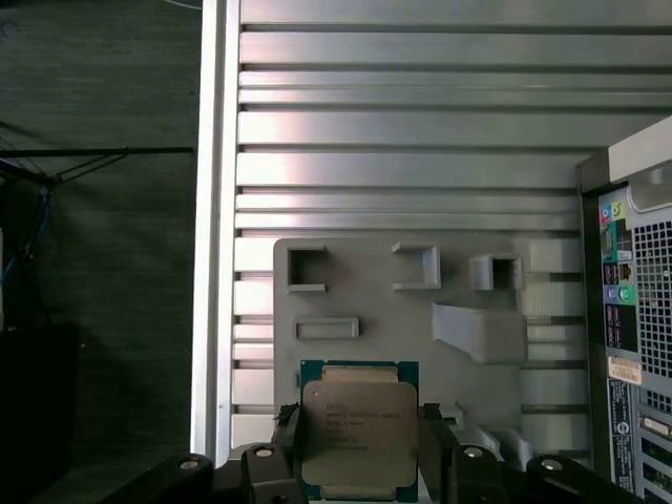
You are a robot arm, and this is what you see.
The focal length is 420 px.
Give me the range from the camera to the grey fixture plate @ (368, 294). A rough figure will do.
About 37 cm.
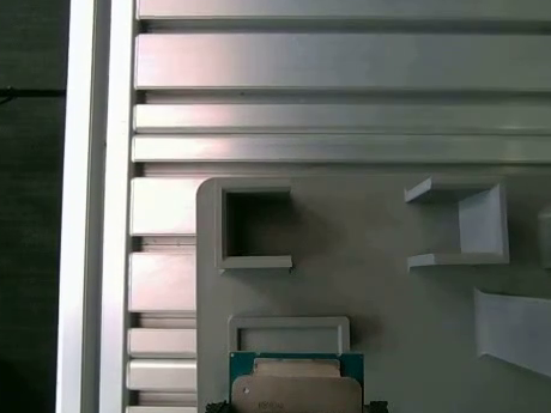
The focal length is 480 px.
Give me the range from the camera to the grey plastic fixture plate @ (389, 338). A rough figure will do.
About 24 cm.
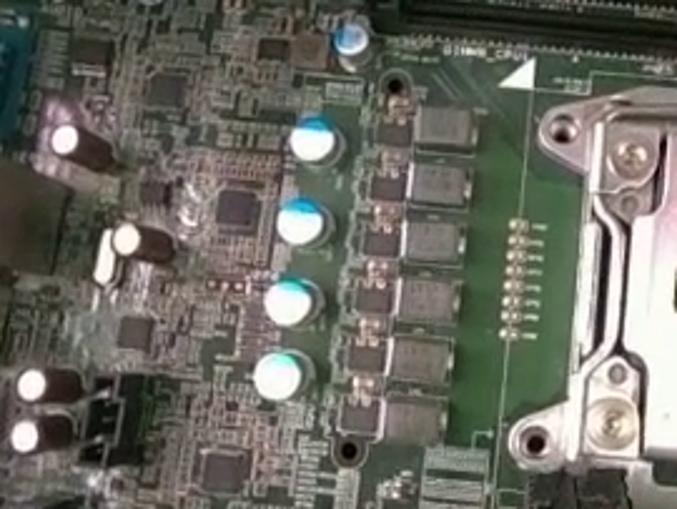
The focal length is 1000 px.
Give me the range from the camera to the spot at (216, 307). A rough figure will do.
About 19 cm.
